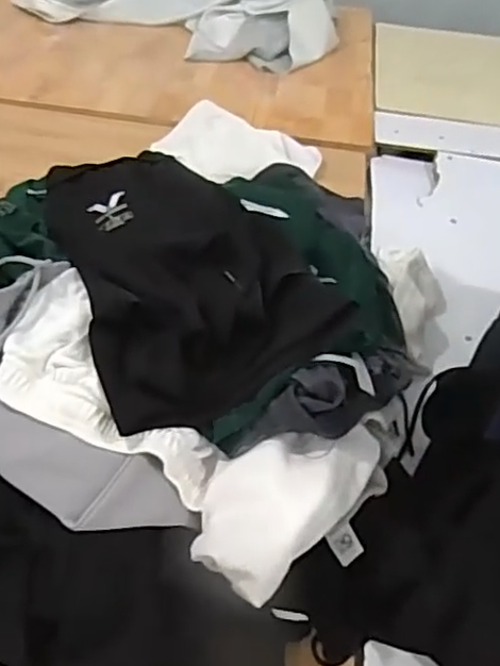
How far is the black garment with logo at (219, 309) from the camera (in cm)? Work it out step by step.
Opposite edges: (115, 159), (207, 426)
Physical size: about 30.7 cm
Apparent size = sqrt((207 - 115)^2 + (426 - 159)^2) = 282 px
Focal length: about 650 px
Distance from the camera = focal length * physical size / apparent size = 650 * 30.7 / 282 = 70.8 cm
